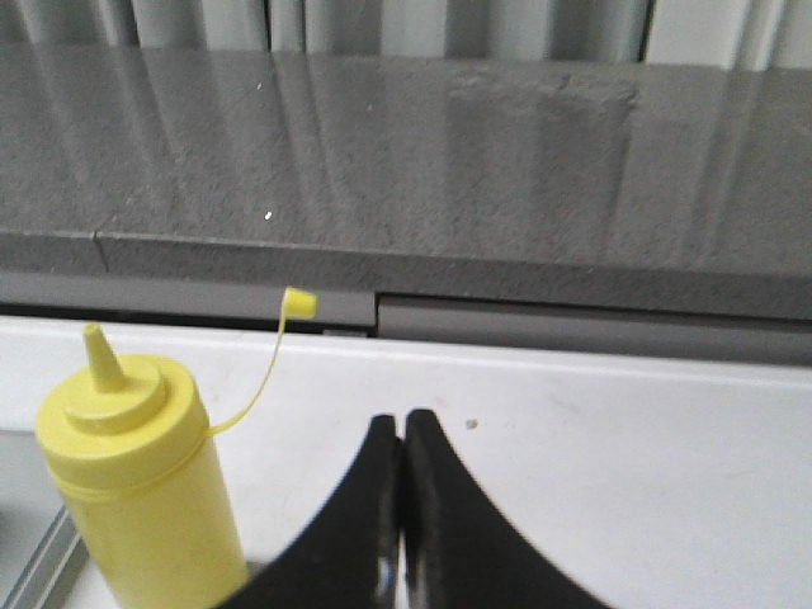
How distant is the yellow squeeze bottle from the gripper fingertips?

16.0 cm

